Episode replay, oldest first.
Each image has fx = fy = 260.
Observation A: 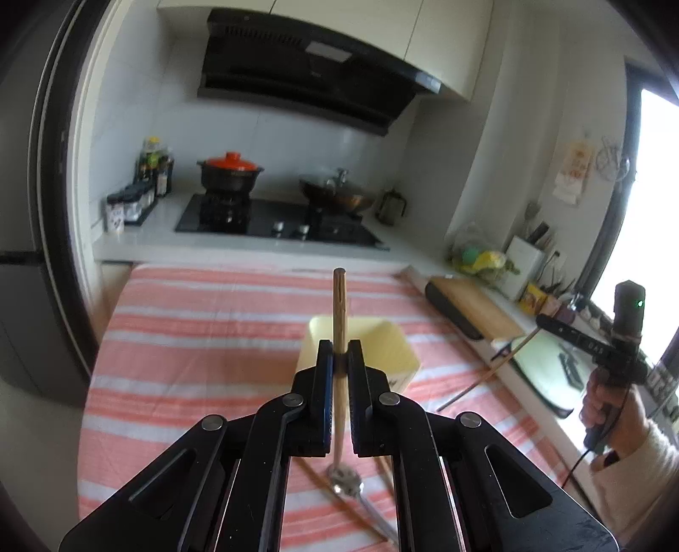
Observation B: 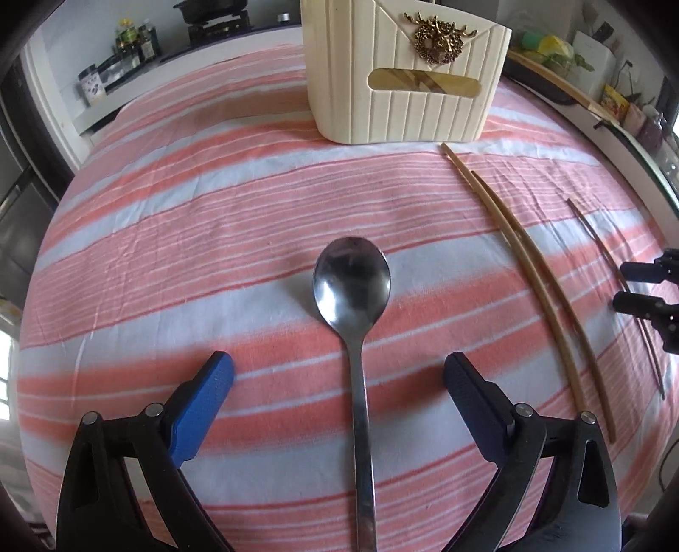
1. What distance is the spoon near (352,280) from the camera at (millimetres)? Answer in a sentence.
Its depth is about 111mm.
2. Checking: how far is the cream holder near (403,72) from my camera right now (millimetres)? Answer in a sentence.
That's 136mm.
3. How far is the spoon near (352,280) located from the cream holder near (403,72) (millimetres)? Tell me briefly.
Close to 153mm.
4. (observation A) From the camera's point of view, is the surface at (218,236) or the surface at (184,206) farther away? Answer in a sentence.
The surface at (184,206) is the farther one.
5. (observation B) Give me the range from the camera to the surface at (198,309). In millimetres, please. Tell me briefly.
Roughly 123mm from the viewpoint.
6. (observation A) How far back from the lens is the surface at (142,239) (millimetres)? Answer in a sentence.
That's 566mm.
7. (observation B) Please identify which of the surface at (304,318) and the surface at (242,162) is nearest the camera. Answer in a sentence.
That would be the surface at (304,318).
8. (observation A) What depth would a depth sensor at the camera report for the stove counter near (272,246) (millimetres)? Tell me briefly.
Roughly 733mm.
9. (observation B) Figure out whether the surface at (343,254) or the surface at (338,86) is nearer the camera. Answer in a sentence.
The nearer one is the surface at (343,254).
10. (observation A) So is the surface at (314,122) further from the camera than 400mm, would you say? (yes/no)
yes
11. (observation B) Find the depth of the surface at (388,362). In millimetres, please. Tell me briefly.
Close to 111mm.
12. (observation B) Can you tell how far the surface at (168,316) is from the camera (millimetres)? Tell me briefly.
Close to 121mm.
